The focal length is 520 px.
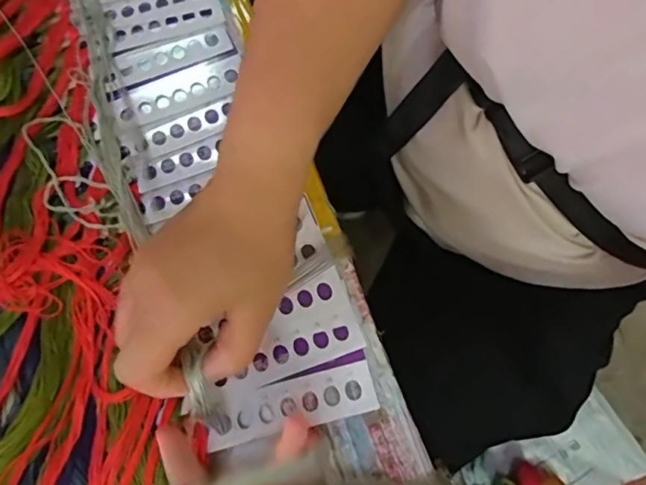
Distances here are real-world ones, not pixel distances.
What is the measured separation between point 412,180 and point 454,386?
192mm

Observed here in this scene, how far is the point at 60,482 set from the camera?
0.292 meters

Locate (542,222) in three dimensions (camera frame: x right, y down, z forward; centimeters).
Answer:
(15.0, -1.3, 35.4)

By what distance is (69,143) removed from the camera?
0.363m

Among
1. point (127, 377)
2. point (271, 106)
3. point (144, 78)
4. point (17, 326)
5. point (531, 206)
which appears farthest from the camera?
point (144, 78)

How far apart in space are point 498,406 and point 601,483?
1.838 ft

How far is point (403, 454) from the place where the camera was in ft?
1.042

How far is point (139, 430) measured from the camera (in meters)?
0.304

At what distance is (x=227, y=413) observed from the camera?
0.317 metres

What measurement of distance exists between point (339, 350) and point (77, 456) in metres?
0.165

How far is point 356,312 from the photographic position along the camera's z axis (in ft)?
1.118

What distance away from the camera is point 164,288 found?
243 millimetres

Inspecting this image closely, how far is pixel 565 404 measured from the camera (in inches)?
18.96

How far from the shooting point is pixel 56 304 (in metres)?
0.319

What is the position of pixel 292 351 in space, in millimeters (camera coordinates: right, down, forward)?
(-19, 69, 330)

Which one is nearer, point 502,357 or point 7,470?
point 7,470

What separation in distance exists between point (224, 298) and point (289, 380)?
0.306 feet

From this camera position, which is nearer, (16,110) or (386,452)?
(386,452)

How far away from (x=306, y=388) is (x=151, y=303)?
121 mm

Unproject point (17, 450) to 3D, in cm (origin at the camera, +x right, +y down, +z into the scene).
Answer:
(-16.8, 11.4, 28.5)

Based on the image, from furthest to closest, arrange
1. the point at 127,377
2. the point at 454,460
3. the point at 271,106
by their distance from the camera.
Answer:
the point at 454,460 → the point at 271,106 → the point at 127,377

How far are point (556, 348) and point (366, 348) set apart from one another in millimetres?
239
